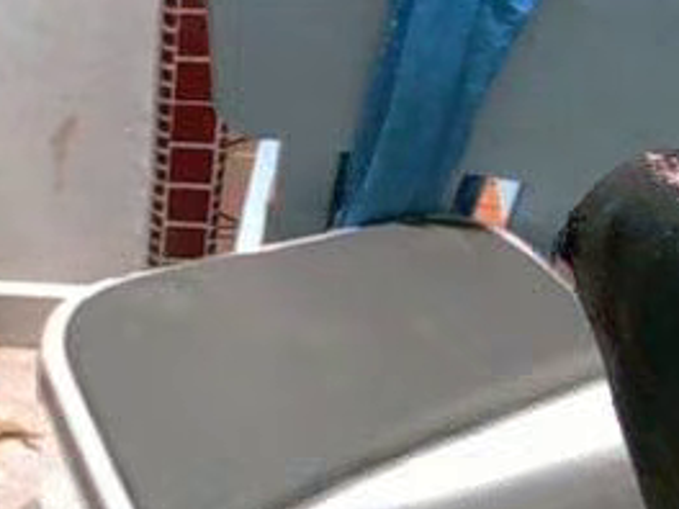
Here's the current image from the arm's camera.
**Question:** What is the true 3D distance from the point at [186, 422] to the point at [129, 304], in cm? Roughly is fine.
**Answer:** It comes to 11 centimeters.

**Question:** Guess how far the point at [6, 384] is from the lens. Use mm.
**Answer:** About 1170 millimeters.

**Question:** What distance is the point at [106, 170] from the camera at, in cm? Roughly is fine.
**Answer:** Roughly 110 centimeters.

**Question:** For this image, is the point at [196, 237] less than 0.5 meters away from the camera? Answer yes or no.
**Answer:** no

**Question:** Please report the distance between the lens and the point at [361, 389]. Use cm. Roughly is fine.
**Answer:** Close to 66 centimeters.

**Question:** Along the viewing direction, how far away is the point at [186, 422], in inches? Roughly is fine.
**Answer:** Approximately 24 inches.

